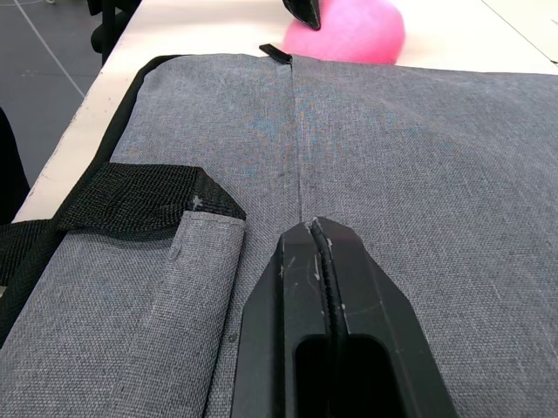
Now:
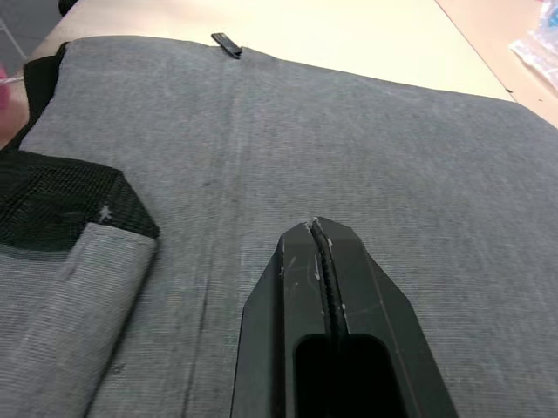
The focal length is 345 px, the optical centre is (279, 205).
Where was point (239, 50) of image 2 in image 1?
[288, 57]
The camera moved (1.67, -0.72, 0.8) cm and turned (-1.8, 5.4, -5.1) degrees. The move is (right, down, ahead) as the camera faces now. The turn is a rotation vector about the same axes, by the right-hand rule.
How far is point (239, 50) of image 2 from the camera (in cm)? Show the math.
In image 1: (288, 57)
Lens distortion: small
With the camera's turn undone = (288, 57) rotated by (1.8, -5.4, 5.1) degrees = (269, 44)
Parallax in x = 269 - 239 = 30 px
Pixels from centre = 269 - 279 = -10 px
Depth = (focal length * move right - pixels from centre * move ahead) / parallax = (345 * 1.67 - (-10) * 0.8) / 30 = (576.15 - (-8)) / 30 = 584.15 / 30 = 19.5 cm
